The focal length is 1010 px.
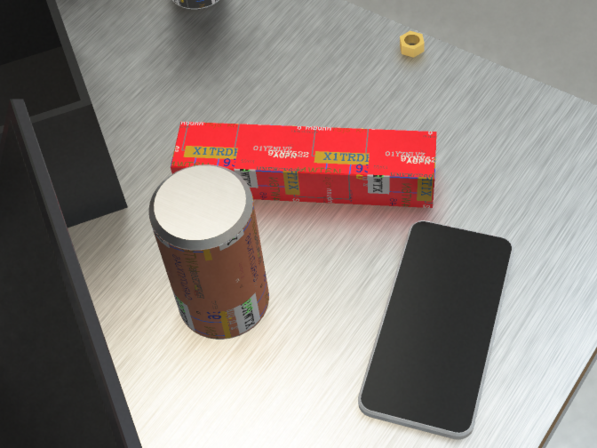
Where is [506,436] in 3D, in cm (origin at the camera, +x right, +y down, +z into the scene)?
(13.5, 13.8, 65.5)

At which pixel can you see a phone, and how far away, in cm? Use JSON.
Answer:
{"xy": [437, 330], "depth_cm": 69.4}

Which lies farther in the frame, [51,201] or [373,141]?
[373,141]

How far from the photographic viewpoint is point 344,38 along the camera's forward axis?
0.874 metres

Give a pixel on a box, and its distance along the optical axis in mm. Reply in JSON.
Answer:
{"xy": [316, 162], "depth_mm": 749}

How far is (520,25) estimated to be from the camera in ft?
7.132

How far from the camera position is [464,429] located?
0.651 m

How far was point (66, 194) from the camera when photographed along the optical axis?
0.746 meters

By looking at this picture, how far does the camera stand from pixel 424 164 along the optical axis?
74.1 centimetres

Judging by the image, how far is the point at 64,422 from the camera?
529mm

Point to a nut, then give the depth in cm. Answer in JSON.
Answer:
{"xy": [411, 39], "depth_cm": 86.2}

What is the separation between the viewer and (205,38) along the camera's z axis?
88.5 cm

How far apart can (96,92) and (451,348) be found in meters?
0.381

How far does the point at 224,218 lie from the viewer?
2.034 feet

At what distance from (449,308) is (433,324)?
17 millimetres

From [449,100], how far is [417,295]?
194mm

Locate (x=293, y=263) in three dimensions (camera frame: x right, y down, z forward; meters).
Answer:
(-0.004, 0.029, 0.743)

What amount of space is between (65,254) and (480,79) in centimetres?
43.8

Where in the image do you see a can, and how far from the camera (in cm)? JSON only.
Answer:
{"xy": [210, 250], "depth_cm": 61.5}
